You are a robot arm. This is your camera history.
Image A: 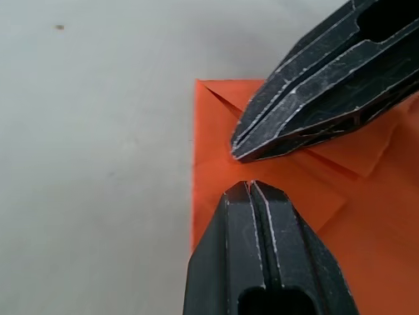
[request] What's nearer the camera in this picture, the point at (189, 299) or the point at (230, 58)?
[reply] the point at (189, 299)
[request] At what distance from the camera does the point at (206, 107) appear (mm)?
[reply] approximately 133 mm
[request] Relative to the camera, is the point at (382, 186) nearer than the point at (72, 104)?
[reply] yep
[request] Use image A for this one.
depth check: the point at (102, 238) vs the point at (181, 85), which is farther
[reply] the point at (181, 85)
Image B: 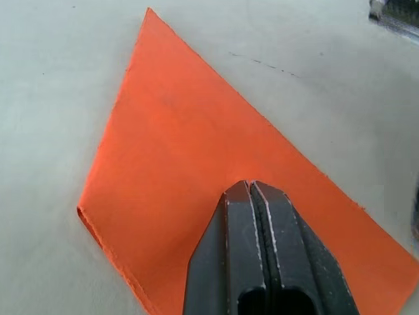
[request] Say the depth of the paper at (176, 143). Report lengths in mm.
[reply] approximately 110 mm
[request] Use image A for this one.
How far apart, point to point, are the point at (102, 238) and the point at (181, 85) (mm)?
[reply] approximately 72 mm
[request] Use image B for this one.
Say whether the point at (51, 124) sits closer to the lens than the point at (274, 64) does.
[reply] yep
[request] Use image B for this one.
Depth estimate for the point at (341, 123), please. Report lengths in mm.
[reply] approximately 135 mm
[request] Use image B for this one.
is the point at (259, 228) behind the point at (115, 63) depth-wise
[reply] nope
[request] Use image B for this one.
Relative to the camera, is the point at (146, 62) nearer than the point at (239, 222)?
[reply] nope
